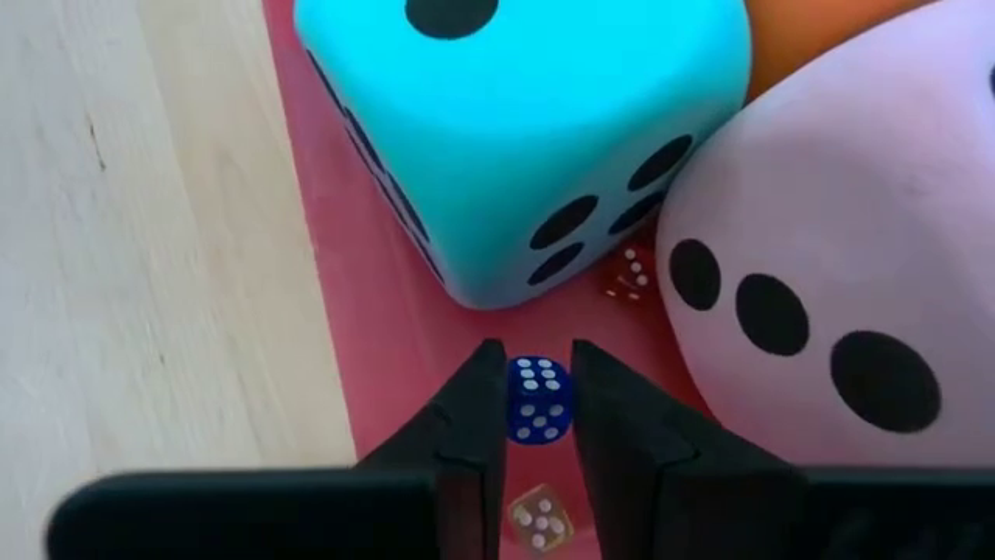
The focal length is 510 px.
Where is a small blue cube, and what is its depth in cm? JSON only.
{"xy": [540, 388], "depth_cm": 9.9}
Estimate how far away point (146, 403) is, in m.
0.151
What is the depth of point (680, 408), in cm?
7.4
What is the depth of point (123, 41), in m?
0.195
